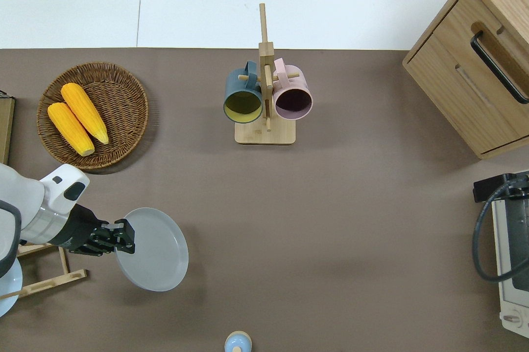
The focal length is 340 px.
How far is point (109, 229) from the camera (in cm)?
60.6
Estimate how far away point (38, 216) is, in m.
0.493
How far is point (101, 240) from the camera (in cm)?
60.8
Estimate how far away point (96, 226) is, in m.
0.585
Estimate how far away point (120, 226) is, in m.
0.608
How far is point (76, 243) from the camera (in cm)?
56.4
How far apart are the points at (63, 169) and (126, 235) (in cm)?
15.6
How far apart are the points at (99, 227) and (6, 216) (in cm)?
16.4
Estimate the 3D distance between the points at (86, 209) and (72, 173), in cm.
7.4
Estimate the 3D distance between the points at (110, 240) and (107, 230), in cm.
3.6
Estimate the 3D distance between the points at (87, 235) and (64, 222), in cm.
4.1
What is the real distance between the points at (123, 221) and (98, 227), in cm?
4.1
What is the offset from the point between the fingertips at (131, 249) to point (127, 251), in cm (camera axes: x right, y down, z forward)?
-0.6, 0.3, -0.8
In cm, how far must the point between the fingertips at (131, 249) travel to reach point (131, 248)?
2.0
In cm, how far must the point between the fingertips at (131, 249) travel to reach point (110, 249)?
4.8
